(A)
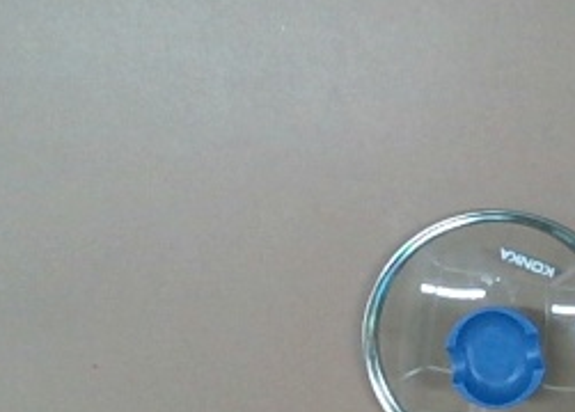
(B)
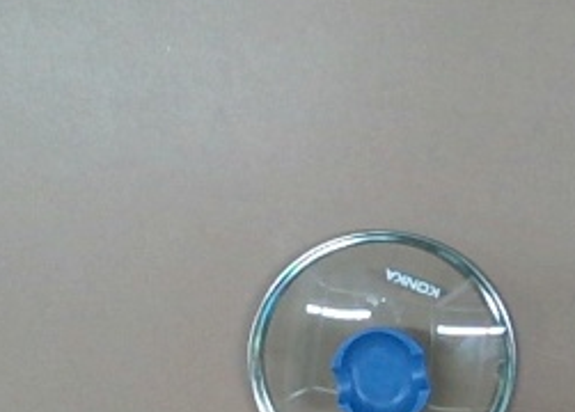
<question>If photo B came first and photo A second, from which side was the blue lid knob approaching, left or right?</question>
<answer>left</answer>
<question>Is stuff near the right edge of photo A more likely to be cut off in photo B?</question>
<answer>no</answer>
